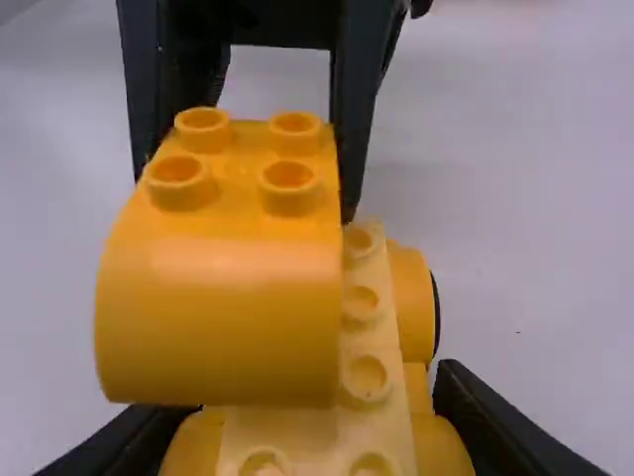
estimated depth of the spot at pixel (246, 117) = 21cm
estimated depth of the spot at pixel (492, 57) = 26cm
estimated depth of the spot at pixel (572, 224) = 15cm
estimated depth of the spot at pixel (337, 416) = 6cm
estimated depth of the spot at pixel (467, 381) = 8cm
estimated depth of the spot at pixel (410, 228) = 15cm
